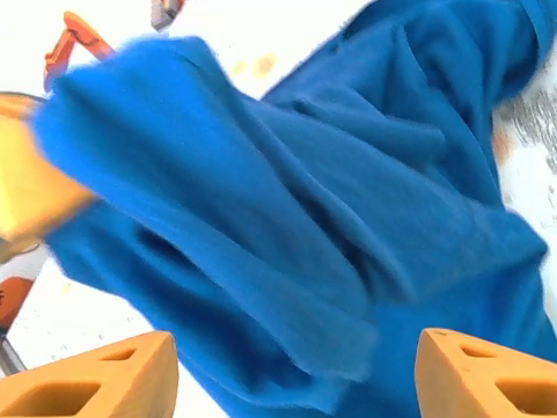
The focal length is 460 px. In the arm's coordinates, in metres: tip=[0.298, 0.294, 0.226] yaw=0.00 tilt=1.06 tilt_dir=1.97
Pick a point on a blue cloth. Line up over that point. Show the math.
Blue cloth: pixel (312, 224)
Spot straight below the gripper: (523, 395)
Offset right in the picture ≈ -0.014 m
Offset up in the picture ≈ 0.042 m
Picture right, in the arm's axes = (cos(yaw), sin(yaw)) = (cos(0.00), sin(0.00)) = (1.000, 0.000)
Picture up, in the arm's axes = (-sin(yaw), cos(yaw)) = (0.000, 1.000)
Move = offset right × picture right + offset up × picture up = -0.014 × (1.000, 0.000) + 0.042 × (0.000, 1.000) = (-0.014, 0.042) m
New position = tip + move = (0.298, 0.294) + (-0.014, 0.042) = (0.284, 0.336) m
Length of the move = √((-0.014)² + 0.042²) = 0.044 m
Lined up before the move (within 0.02 m)? 0.044 ≥ 0.02, so no
